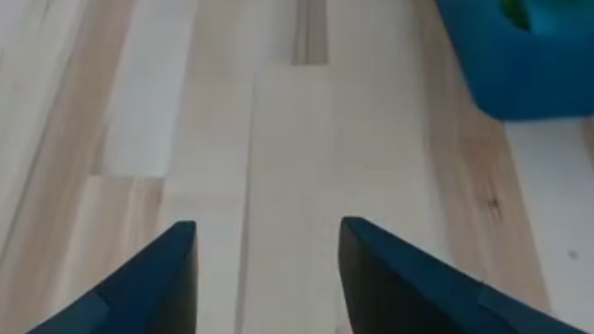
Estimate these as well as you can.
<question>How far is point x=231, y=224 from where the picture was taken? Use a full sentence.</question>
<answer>The z-distance from the camera to point x=231, y=224 is 0.266 m.</answer>
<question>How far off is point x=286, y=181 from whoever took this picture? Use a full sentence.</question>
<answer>Relative to the camera, point x=286, y=181 sits at a depth of 0.280 m.</answer>
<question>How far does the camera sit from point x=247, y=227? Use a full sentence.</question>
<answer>From the lens, point x=247, y=227 is about 0.265 m away.</answer>
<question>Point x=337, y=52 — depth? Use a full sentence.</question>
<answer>The z-distance from the camera to point x=337, y=52 is 0.332 m.</answer>
